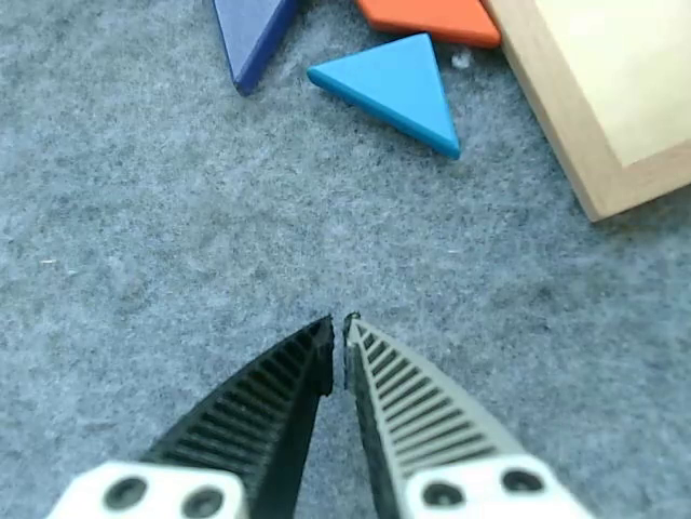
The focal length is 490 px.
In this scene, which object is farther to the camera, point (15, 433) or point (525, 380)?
point (15, 433)

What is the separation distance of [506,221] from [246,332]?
0.245 ft

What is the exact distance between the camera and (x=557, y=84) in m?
0.117

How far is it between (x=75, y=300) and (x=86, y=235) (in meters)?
0.019

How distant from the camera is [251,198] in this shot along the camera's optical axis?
0.135 metres

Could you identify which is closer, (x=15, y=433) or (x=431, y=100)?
(x=431, y=100)

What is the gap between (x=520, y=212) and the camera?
12.4cm

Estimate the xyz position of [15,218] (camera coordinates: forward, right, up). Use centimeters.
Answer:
(14.6, -9.9, 1.2)

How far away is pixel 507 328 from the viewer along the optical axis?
0.402ft

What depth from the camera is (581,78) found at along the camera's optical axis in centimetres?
11.8

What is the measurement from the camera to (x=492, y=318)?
12.3 cm

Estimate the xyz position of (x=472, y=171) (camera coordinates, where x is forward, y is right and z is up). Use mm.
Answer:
(126, 32, 22)

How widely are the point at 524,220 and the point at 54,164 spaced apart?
0.440 feet

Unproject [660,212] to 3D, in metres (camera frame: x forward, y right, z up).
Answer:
(0.119, 0.076, 0.011)

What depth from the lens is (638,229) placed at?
119 mm

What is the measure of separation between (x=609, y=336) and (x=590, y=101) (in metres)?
0.057

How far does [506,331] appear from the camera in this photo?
4.82 inches

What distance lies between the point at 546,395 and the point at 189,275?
0.324ft

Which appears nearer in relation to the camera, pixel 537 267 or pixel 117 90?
pixel 537 267

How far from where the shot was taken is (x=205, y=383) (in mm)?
134

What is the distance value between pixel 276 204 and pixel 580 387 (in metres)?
0.090
